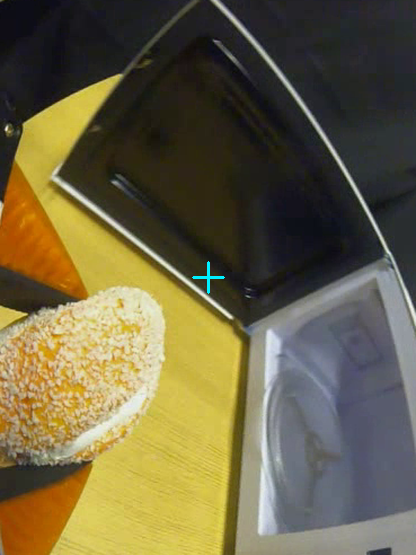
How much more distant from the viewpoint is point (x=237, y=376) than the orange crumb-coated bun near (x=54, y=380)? 305 mm
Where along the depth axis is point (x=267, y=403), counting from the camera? 362 mm
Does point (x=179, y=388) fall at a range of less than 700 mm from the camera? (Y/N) Y
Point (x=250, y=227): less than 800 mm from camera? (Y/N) Y
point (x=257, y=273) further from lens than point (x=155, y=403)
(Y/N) Y
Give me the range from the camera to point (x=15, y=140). 85 mm
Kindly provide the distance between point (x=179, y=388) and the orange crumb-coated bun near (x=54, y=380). 241 mm
